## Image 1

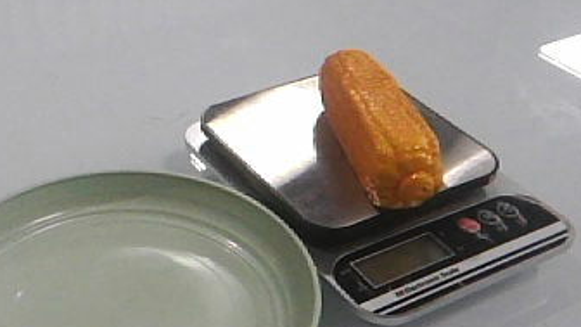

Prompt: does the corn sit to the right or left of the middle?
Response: right

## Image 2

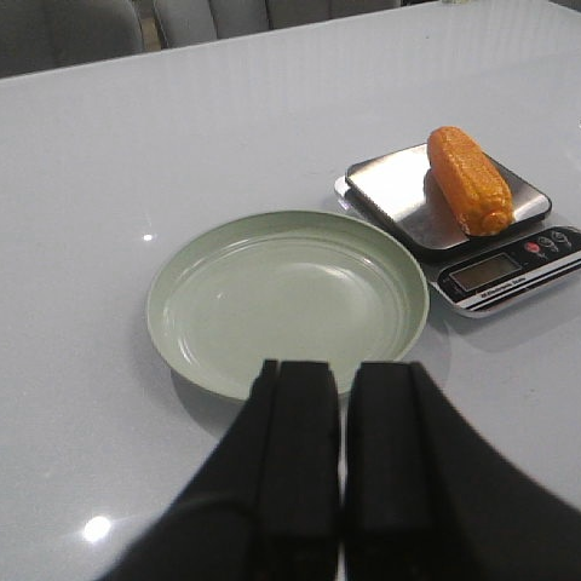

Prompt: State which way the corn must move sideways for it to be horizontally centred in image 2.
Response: left

